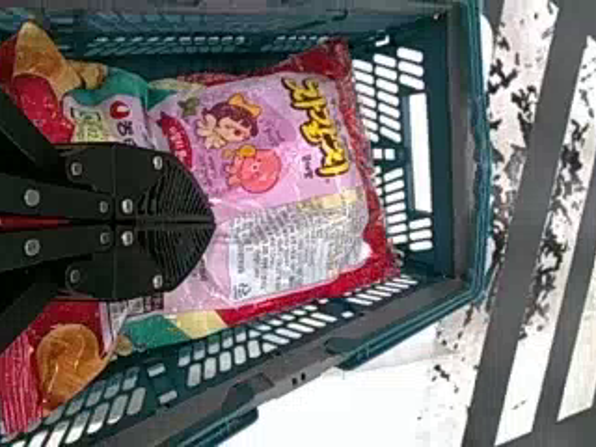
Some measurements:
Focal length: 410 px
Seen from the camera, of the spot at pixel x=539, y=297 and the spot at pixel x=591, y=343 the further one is the spot at pixel x=591, y=343.
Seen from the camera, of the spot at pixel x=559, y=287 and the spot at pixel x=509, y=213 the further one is the spot at pixel x=559, y=287.
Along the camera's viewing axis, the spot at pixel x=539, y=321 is 2.2 m out.
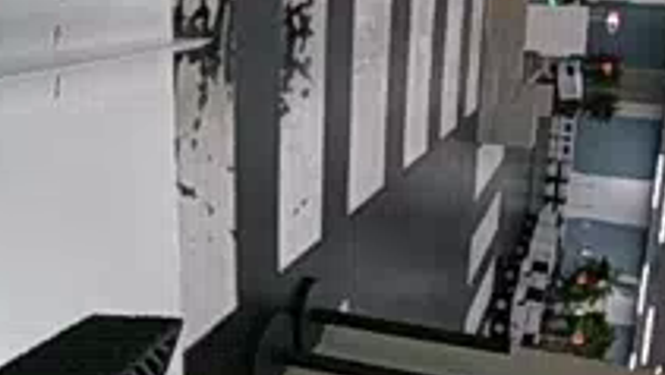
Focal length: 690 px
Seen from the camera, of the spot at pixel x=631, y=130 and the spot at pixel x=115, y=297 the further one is the spot at pixel x=631, y=130.
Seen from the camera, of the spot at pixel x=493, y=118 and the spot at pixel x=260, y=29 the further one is the spot at pixel x=493, y=118.
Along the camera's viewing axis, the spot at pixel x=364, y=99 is 3.4 m out.
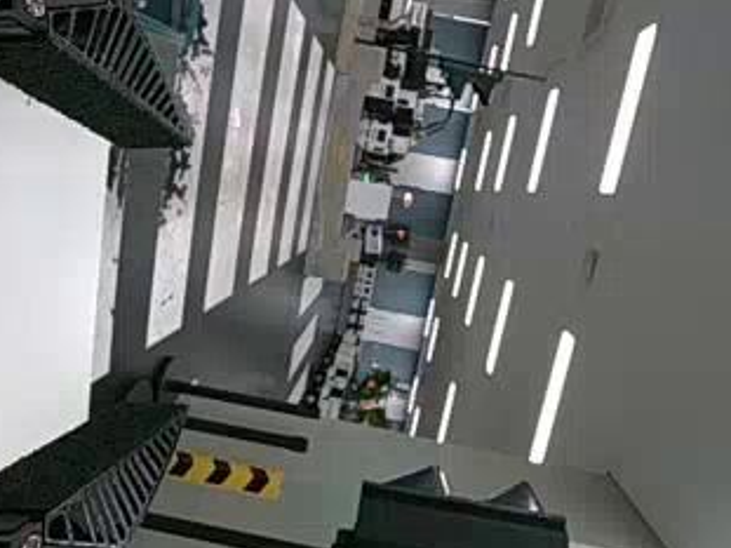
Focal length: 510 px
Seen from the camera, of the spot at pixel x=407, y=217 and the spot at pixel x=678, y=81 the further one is the spot at pixel x=407, y=217.
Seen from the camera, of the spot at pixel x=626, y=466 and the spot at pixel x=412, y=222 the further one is the spot at pixel x=412, y=222.
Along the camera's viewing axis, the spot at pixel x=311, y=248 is 6.8 m out.
